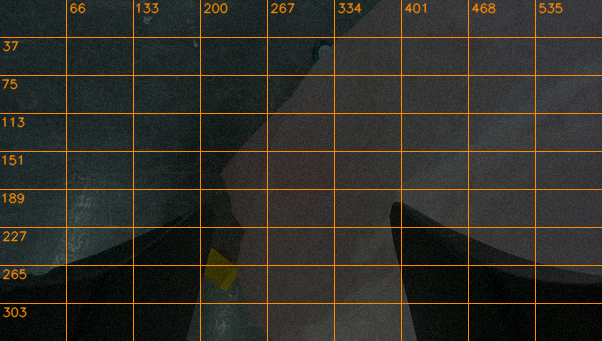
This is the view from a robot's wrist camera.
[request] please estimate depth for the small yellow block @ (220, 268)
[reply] 30.5 centimetres
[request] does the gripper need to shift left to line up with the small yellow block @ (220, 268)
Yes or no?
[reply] yes
